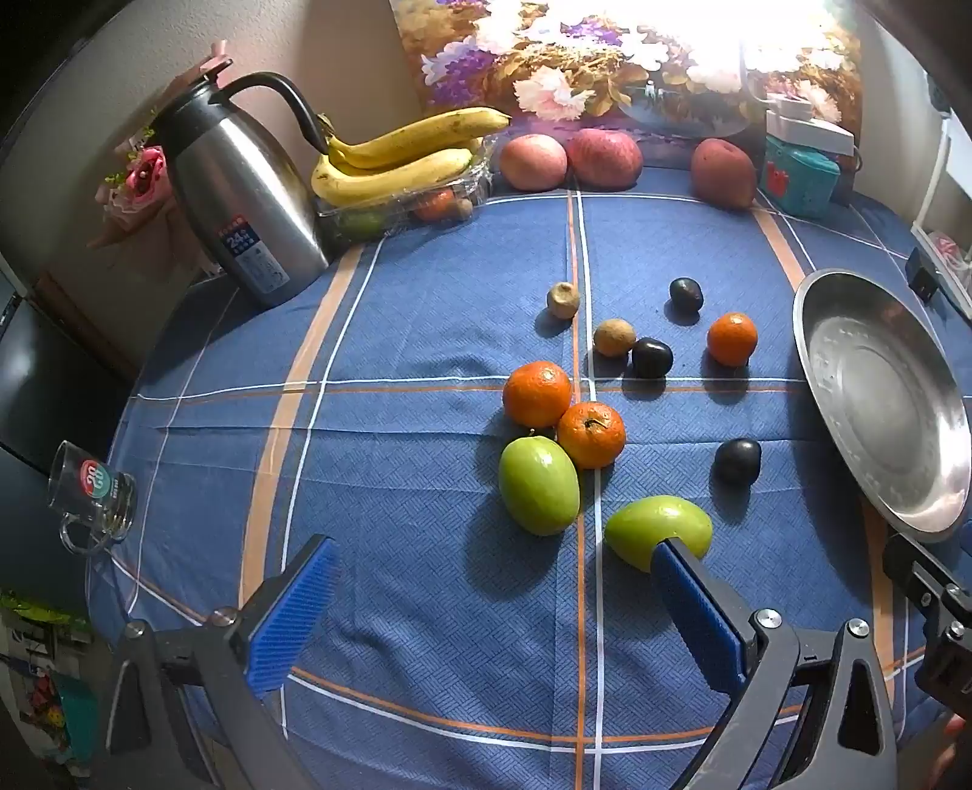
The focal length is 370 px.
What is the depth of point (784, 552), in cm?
15.7
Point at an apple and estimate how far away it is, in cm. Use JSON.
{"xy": [723, 174], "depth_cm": 25.1}
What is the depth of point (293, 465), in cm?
24.7
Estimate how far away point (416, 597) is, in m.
0.191
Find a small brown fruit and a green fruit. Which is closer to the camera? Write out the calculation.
Small brown fruit: pixel (615, 338), depth ≈ 21.8 cm
Green fruit: pixel (538, 476), depth ≈ 17.7 cm
Compare the depths: 17.7 < 21.8
Closer to the camera: green fruit
